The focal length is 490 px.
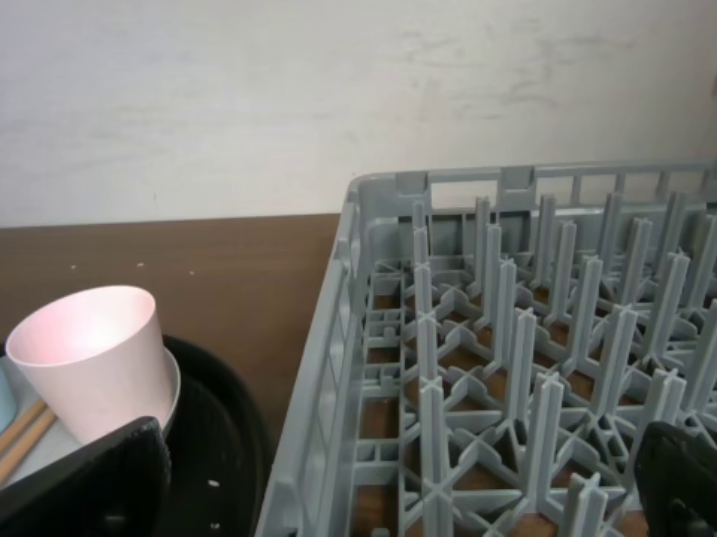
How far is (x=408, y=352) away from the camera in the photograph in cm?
35.7

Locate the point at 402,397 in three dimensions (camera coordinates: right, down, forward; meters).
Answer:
(0.029, 0.085, 0.317)

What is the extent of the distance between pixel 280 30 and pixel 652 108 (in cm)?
43.6

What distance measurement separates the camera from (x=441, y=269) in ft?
1.522

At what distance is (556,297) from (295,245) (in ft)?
1.014

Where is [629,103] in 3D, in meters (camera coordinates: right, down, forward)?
(0.315, -0.192, 0.538)

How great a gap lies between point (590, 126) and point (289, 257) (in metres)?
0.387

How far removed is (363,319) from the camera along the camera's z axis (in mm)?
392

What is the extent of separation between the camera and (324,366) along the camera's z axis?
23.5 centimetres

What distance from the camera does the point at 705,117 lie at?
1.760 ft

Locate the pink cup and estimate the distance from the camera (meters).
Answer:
(93, 358), 0.271 meters

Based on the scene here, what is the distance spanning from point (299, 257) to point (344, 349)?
269 mm

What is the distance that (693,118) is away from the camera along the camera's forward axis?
53.9 cm

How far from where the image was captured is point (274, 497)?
6.58 inches

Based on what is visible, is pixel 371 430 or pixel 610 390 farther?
pixel 371 430

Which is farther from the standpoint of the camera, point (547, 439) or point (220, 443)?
point (220, 443)

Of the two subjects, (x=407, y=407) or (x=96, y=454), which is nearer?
(x=96, y=454)

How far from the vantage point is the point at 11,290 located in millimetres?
541
